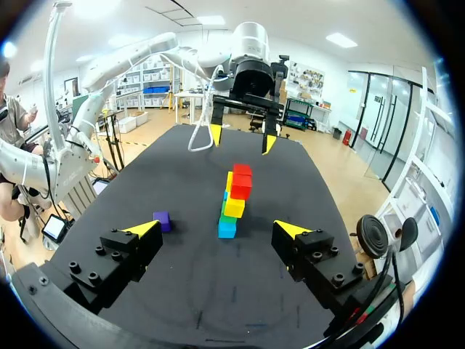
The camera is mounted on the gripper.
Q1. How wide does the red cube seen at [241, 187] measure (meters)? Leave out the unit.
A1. 0.030

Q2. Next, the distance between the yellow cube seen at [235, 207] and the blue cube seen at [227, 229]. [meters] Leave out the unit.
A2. 0.055

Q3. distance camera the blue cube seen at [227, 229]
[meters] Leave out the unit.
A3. 0.267

